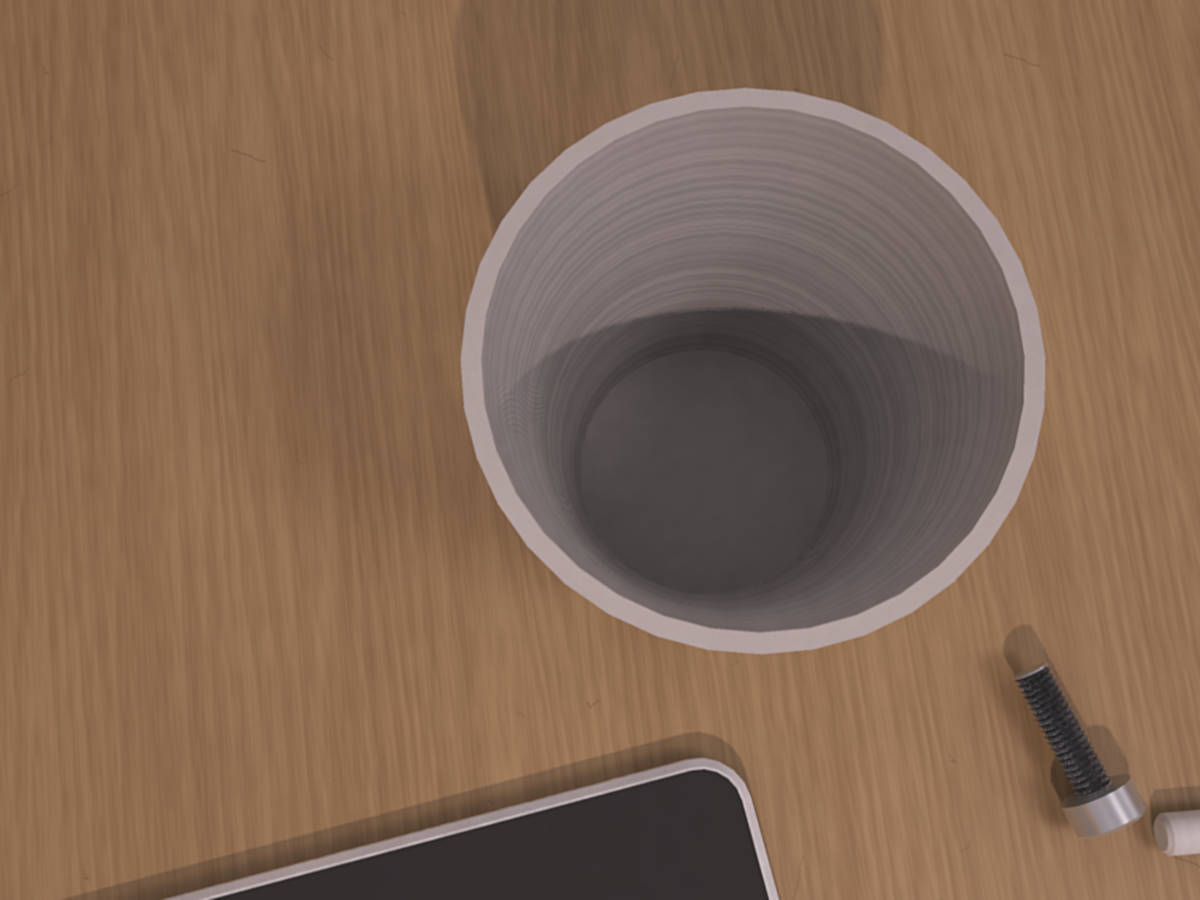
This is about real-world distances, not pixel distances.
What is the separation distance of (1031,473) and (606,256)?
116 mm

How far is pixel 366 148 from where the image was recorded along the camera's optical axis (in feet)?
0.96

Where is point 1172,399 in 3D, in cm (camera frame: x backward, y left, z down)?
(-28.1, -12.7, -1.1)

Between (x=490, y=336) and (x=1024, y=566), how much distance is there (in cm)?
14.4

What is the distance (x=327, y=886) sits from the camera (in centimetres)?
25.4

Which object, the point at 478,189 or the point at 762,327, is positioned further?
the point at 478,189

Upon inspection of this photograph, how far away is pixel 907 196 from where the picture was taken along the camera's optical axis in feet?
0.65

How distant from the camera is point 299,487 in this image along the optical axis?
10.94 inches

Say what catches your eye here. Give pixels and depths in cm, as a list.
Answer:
- bolt (1079, 761): 25.5 cm

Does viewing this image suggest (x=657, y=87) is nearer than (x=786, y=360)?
No

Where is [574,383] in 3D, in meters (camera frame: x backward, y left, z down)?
(-0.252, 0.005, -0.013)

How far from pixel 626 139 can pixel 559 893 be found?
0.491ft

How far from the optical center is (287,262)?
0.945 feet

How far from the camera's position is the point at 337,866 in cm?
25.5

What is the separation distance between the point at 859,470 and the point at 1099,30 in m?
0.13

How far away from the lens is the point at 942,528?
19.3cm

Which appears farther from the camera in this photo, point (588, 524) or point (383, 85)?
point (383, 85)

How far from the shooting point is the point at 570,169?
7.51 inches
